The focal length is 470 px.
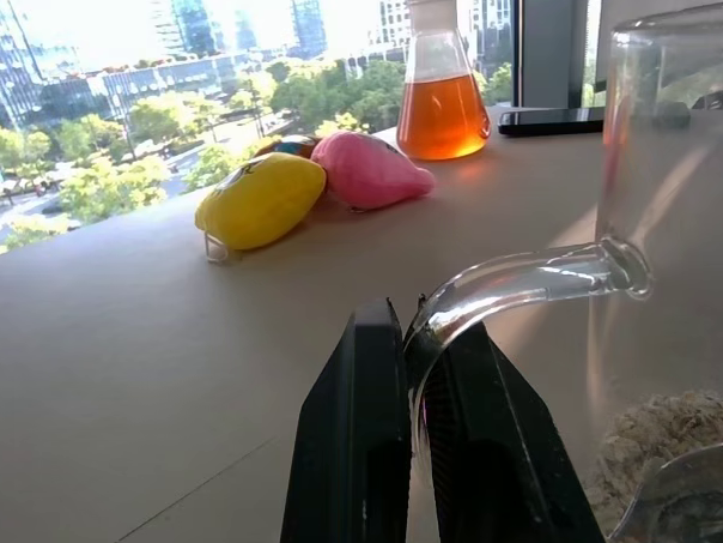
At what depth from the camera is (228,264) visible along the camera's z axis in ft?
1.146

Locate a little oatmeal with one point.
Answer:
[656, 440]

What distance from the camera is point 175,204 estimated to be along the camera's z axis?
503 millimetres

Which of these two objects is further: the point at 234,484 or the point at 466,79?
the point at 466,79

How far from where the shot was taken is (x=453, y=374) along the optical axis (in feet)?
0.228

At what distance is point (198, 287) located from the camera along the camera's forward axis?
1.059ft

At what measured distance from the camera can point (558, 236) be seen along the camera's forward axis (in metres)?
0.292

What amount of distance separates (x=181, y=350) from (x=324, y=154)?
0.672ft

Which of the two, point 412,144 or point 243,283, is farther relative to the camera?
point 412,144

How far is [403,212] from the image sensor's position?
1.269 ft

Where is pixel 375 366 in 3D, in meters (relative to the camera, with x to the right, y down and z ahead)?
(0.002, 0.014, 0.071)

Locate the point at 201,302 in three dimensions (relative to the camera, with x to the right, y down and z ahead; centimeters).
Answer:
(-10.1, 2.0, 30.3)

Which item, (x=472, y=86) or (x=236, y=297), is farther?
(x=472, y=86)

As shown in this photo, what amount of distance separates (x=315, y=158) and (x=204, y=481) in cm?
28.6

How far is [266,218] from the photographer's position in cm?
35.1

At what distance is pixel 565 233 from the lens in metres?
0.294

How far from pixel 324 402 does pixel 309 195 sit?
30.8 centimetres

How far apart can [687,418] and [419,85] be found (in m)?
0.415
